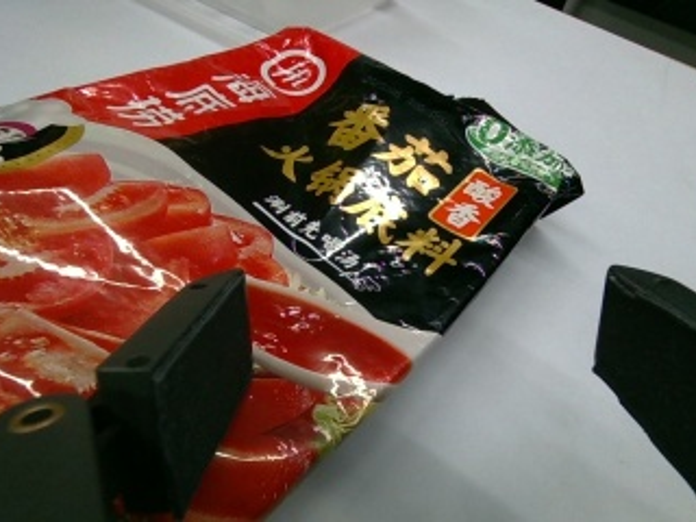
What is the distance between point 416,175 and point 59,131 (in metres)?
0.104

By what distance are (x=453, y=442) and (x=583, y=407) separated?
0.149 feet

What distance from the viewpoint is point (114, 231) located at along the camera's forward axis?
116 millimetres

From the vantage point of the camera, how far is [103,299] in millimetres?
104

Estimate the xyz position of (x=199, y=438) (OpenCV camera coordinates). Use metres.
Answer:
(-0.021, 0.025, 0.068)

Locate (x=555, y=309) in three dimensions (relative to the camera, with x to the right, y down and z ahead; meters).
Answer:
(0.075, 0.018, 0.165)

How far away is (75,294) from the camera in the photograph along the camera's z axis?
0.102m

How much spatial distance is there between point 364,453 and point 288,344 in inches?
1.46

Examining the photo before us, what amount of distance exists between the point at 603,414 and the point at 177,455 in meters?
0.128

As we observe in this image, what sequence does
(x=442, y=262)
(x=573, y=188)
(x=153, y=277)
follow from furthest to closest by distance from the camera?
(x=573, y=188) → (x=442, y=262) → (x=153, y=277)

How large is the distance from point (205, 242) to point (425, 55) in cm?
22.3

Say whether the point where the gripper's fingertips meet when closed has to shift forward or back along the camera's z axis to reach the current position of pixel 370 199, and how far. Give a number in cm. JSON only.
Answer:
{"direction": "forward", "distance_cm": 3.9}

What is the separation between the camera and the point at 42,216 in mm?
112

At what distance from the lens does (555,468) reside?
0.126m

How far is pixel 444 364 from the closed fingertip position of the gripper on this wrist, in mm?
44

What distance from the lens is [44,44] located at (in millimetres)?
233

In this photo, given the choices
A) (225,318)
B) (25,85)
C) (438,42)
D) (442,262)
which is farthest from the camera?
(438,42)

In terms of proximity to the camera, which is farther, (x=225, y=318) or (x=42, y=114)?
(x=42, y=114)

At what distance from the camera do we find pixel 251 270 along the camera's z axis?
12.5 centimetres

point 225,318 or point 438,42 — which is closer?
point 225,318

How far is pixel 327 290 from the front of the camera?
0.418 feet

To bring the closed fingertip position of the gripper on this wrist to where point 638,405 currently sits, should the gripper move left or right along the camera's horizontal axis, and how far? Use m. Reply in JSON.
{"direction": "right", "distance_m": 0.035}

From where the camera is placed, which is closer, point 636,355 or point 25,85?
point 636,355

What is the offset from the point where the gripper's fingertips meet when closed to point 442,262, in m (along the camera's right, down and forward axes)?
(0.010, -0.006, 0.025)

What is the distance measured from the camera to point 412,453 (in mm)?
125

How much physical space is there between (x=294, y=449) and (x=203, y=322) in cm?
4.0

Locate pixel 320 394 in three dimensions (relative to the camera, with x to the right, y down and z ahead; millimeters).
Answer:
(-6, 30, 105)
